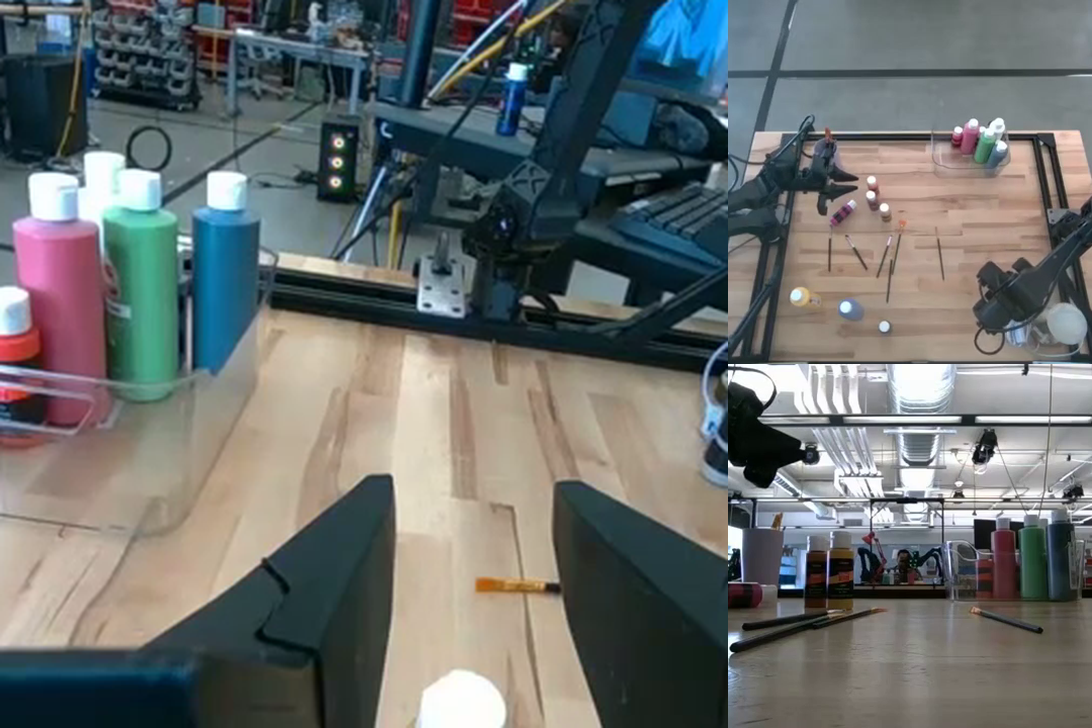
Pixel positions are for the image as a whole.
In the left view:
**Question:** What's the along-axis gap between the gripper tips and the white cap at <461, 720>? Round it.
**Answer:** Along the gripper's pointing direction, the white cap at <461, 720> lies ahead of the fingertips by 0.07 m.

